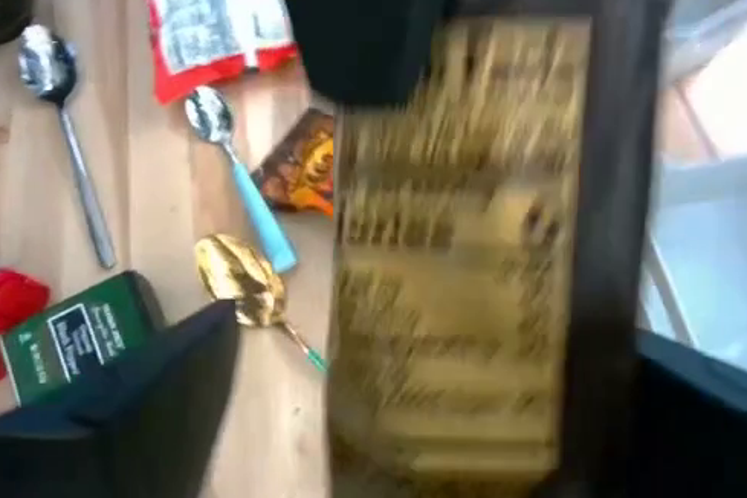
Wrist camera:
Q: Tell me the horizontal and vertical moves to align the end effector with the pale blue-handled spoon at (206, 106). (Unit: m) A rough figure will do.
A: About 0.12 m left and 0.02 m up.
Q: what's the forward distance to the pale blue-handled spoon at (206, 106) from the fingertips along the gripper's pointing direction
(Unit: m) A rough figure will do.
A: Approximately 0.26 m.
